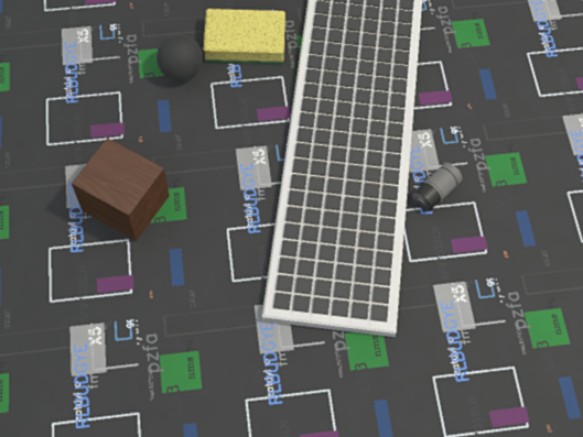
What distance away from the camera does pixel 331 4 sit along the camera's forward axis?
3.650 feet

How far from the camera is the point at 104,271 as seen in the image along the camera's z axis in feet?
3.207

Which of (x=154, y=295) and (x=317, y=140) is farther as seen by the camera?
(x=317, y=140)

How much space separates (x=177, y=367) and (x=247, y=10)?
0.411 meters

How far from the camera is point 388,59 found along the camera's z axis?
107.6 centimetres

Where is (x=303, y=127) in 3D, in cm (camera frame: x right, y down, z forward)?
(1.3, -9.8, 104.0)

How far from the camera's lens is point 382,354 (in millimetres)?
944

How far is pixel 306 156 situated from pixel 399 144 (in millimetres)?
99

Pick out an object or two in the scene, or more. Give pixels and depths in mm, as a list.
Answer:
- keyboard (347, 157): 1024 mm
- battery (436, 186): 997 mm
- block (121, 188): 950 mm
- sponge (244, 36): 1076 mm

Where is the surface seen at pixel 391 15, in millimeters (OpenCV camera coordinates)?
(114, -230, 1103)

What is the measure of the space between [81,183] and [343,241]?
264 millimetres

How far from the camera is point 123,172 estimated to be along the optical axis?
958 mm

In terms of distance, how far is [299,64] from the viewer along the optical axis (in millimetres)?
1077

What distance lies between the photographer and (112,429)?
907 mm

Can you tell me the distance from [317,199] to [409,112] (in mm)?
147

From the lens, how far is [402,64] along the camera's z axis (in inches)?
42.43
